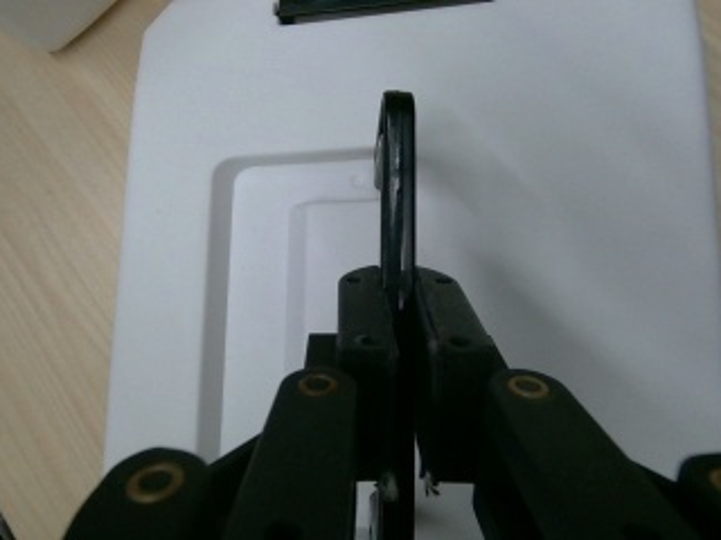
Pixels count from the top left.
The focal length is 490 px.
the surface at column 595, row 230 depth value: 120 mm
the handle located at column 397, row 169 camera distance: 93 mm
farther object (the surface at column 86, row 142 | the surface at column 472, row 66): The surface at column 86, row 142
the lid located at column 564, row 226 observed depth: 123 mm
